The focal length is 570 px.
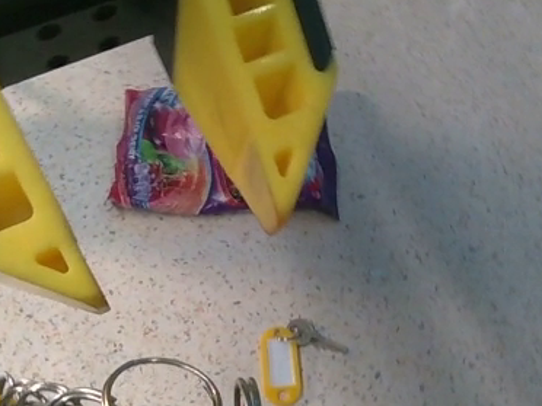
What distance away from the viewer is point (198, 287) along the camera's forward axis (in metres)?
0.369

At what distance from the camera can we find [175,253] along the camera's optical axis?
384mm

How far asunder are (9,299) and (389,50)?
381 millimetres

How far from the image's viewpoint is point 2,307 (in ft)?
1.163

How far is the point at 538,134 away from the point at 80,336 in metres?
0.379

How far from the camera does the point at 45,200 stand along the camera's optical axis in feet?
0.362

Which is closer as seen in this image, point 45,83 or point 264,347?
point 264,347

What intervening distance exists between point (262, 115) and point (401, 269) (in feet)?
0.922

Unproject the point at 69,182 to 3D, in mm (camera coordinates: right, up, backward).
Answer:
(-150, 15, -419)

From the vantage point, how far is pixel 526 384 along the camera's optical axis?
0.336 metres

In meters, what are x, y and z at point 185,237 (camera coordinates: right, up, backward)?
(-0.059, -0.024, -0.393)

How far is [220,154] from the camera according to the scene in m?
0.151

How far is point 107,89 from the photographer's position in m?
0.485

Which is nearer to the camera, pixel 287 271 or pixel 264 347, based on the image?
pixel 264 347

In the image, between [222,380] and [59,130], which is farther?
[59,130]

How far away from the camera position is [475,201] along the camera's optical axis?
421 mm

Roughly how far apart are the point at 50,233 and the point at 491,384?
302 millimetres
